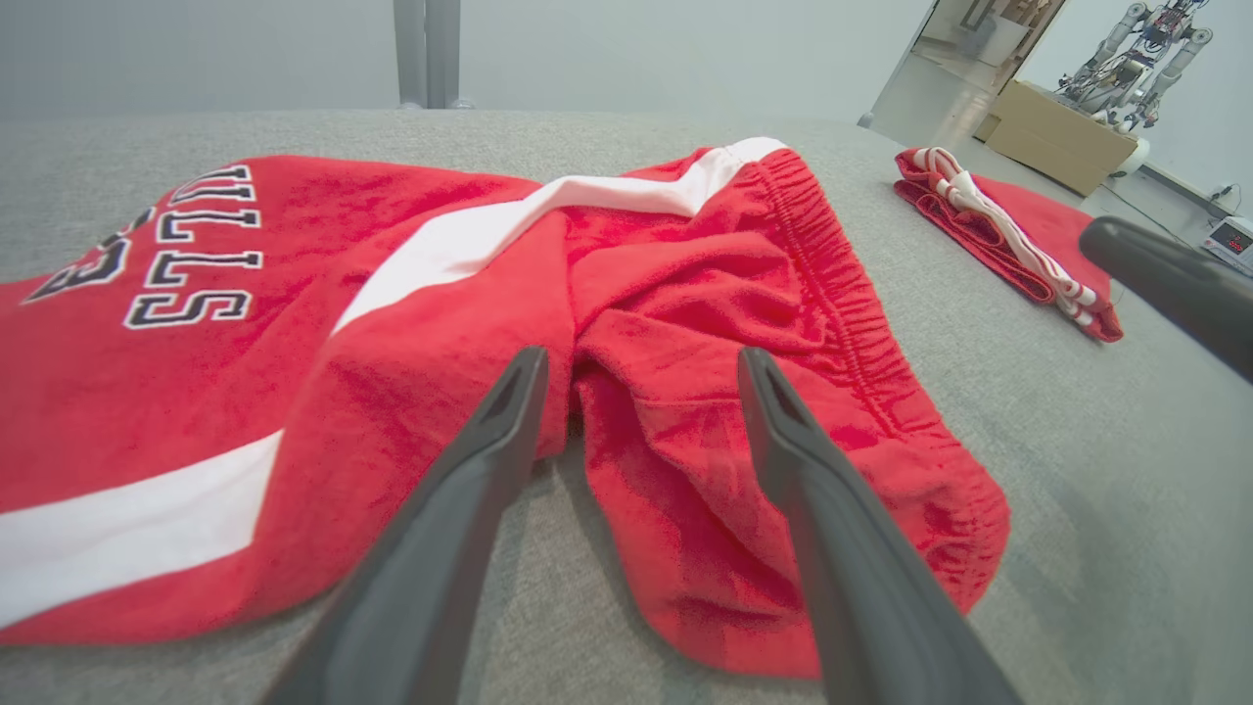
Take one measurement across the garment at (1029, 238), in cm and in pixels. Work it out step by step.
True size ≈ 17.3 cm
Opposite edges: (897, 158), (1109, 287)
Size in pixels = √((1109 − 897)² + (287 − 158)²) = 248 px
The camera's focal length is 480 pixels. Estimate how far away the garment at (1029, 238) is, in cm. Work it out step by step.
Distance from the camera = focal length × true size / size in pixels = 480 × 17.3 / 248 = 33.5 cm
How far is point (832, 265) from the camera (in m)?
0.16
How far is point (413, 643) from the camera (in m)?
0.06
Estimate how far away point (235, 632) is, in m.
0.10
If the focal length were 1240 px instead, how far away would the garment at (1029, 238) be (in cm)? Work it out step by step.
Distance from the camera = focal length × true size / size in pixels = 1240 × 17.3 / 248 = 86.5 cm
